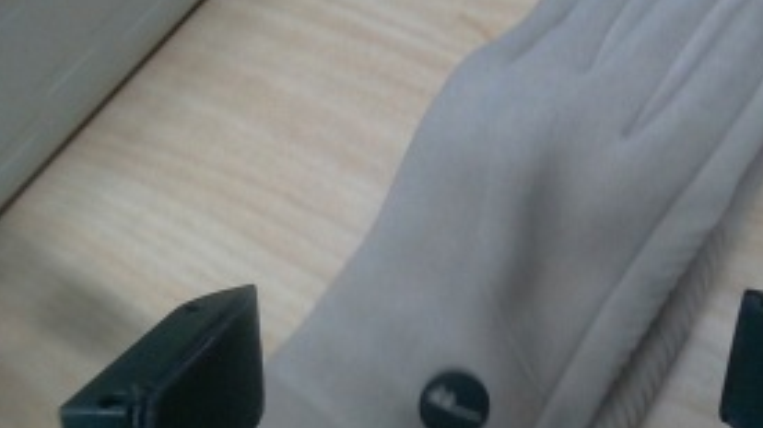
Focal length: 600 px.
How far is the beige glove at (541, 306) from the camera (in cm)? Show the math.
True size ≈ 8.1 cm
Edges: (382, 215), (629, 357)
Size in pixels = √((629 − 382)² + (357 − 215)²) = 285 px
Distance = focal length × true size / size in pixels = 600 × 8.1 / 285 = 17.1 cm
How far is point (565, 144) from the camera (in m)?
0.157
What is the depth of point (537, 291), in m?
0.158
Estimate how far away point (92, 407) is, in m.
0.066
